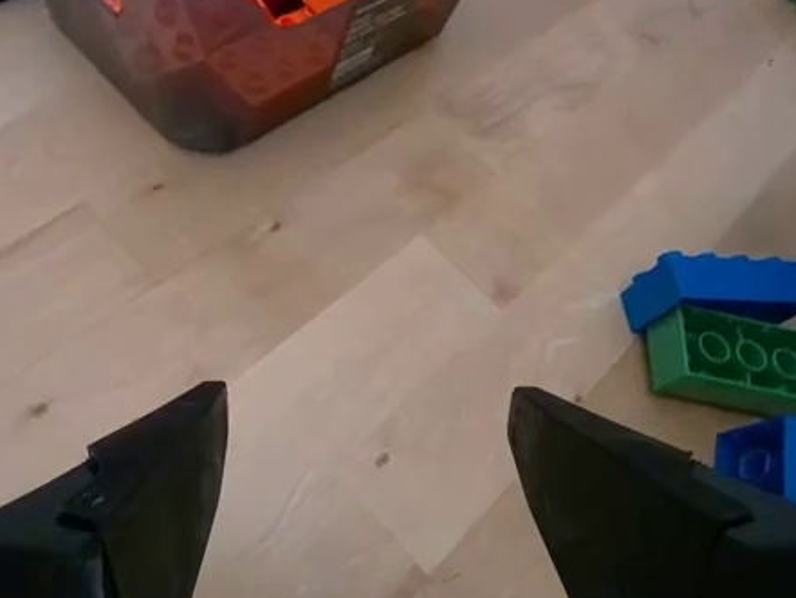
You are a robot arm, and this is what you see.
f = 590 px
> Looking at this frame, how far are the fingertips from the green block at (x=739, y=364)? Round it. Spell it out.
eight inches
> How far sideways must you move the gripper to be aligned with the blue block at (x=758, y=288)? Round it. Spell it out.
right: seven inches
> If the gripper moves 10 inches in the direction it points, is it still short of the blue block at (x=758, y=288), or not? Answer yes or no.
no
